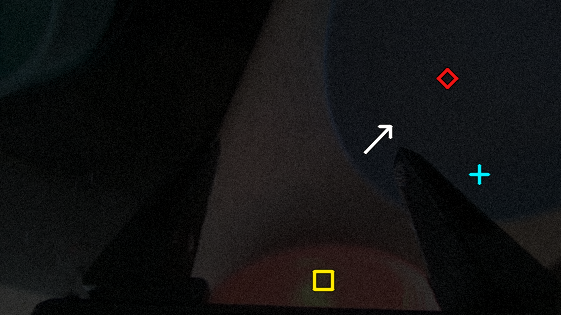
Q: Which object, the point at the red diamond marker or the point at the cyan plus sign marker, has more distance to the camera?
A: the point at the cyan plus sign marker
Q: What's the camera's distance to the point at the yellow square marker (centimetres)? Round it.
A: 23 centimeters
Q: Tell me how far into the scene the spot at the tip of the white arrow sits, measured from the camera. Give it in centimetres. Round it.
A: 18 centimeters
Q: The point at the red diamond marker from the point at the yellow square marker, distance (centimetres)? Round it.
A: 17 centimeters
